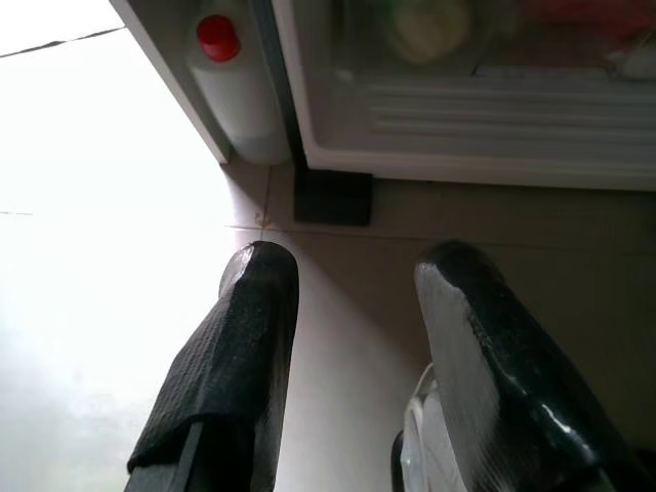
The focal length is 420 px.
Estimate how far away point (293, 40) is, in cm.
36.6
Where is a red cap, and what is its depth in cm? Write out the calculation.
Position in the image: (215, 31)
Edge pixels: (201, 45), (234, 32)
Span in the image = √((234 − 201)² + (45 − 32)²) = 35 px
Real span ≈ 3.6 cm
Distance from the camera = focal length × real span / span in the image = 420 × 3.6 / 35 = 43.2 cm
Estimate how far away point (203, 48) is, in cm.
41.9
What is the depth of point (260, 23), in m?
0.347
